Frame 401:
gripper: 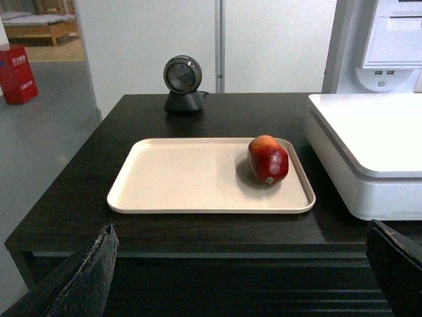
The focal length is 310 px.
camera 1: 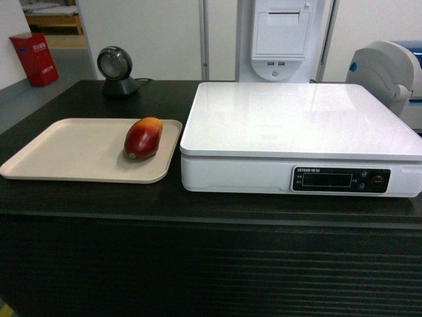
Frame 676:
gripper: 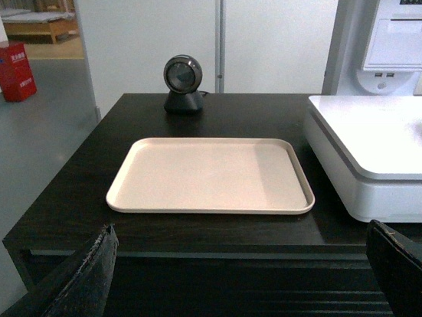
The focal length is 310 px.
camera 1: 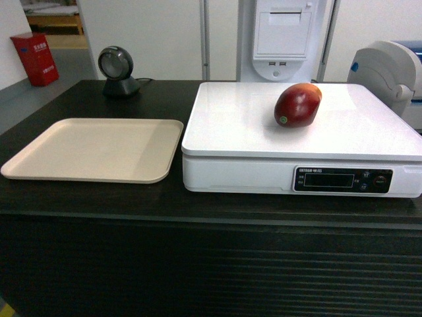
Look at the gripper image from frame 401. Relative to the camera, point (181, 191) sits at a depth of 47.8cm.
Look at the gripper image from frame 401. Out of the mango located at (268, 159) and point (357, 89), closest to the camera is the mango located at (268, 159).
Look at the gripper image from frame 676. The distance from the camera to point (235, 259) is 39.3cm.
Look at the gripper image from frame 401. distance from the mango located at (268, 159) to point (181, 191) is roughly 14.3cm
